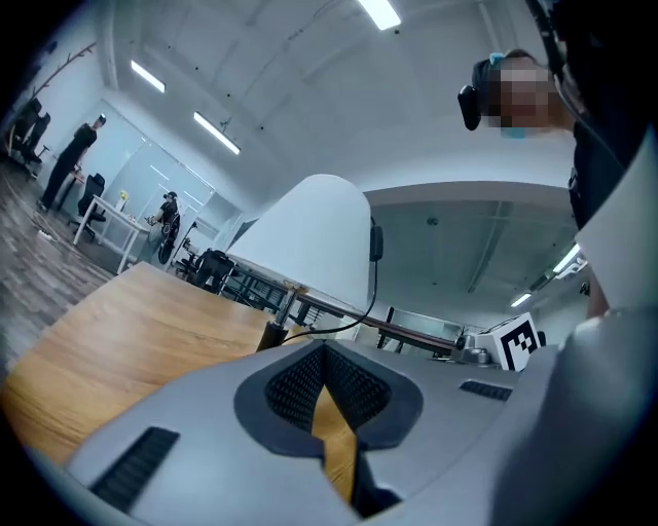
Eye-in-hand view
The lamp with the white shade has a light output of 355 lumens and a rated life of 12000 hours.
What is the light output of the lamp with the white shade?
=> The lamp's light output is 355 lumens.
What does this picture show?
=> It shows a gripper's-eye view of a white-shaded lamp on a wooden table in a bright indoor workspace with people around.
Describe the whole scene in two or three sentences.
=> A wide-angle view looks past a grey gripper with black textured pads toward a table lamp with a white shade on a wooden table. A person wearing headgear stands close by on the right, their face pixelated, and two other people are in the background on the left near a white table. The room has white walls, a high ceiling with strip lights, and a wood-look floor.
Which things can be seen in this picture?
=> A gripper, a lamp with a white shade, a wooden table, a white table, office chairs, ceiling lights, a black-and-white square marker and three people are in view.
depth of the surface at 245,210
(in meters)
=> 4.05 meters.
